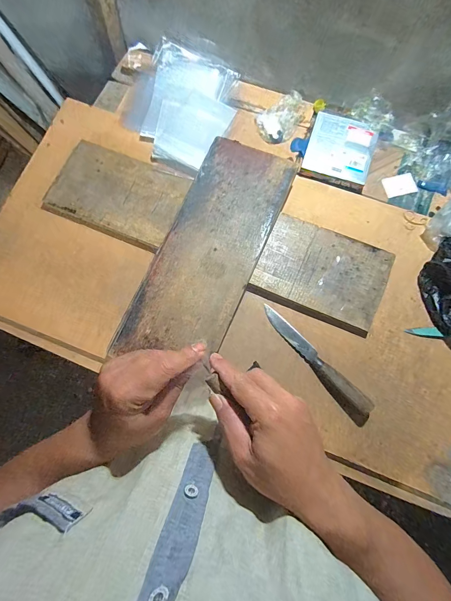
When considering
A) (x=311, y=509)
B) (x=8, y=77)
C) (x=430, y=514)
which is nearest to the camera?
(x=311, y=509)

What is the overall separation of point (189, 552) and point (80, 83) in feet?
4.05

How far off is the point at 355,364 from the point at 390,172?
1.410 ft

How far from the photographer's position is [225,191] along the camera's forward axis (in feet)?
1.89

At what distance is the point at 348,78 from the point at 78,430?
0.77 m

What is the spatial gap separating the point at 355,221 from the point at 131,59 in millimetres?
662

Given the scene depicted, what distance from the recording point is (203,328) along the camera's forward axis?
0.53 m

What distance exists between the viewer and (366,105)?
2.057 ft

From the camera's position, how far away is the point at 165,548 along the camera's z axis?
210mm

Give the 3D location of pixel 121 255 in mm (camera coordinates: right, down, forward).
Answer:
(-215, -92, 607)

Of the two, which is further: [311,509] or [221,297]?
[221,297]

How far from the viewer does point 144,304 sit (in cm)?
54.1

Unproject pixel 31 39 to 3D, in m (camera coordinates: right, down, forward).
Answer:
(-0.577, -0.778, 0.877)

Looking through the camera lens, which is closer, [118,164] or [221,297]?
[221,297]

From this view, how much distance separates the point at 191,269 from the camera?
1.812ft

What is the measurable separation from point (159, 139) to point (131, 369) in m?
0.56

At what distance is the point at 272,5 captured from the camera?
0.54 metres

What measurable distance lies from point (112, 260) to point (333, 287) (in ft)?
1.46

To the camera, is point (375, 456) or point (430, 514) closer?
point (375, 456)

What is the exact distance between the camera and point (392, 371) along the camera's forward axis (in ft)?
1.79

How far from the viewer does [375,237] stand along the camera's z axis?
61.0cm

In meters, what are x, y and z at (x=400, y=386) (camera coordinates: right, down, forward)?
(0.319, 0.156, 0.538)

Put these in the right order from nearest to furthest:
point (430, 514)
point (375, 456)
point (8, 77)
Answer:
point (375, 456), point (430, 514), point (8, 77)
